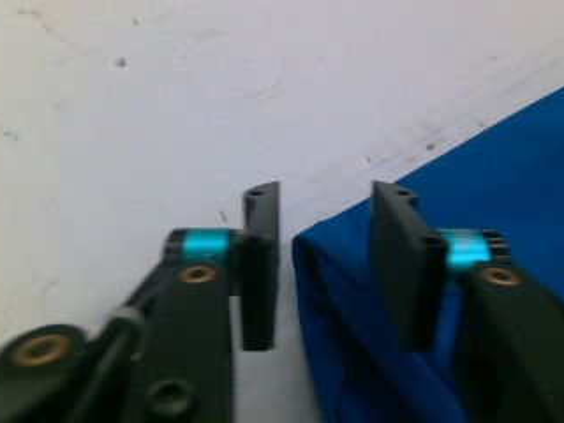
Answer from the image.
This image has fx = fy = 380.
Measure pixel 268,83 to pixel 467,362, straight line. Answer in cm. Digits only.
Answer:
14.9
I'd like the distance from the camera to pixel 205,46. Answer in cm. Digits only.
Answer:
19.6
Pixel 194,314 — depth? Answer in cm. Digits only.
Answer:
6.1
Distance of pixel 321,136 from the lens? Answer in cm. Digits only.
Answer:
16.7
Straight-line distance, pixel 205,46 to pixel 321,136? Answer in cm. Digits only.
Answer:
8.2
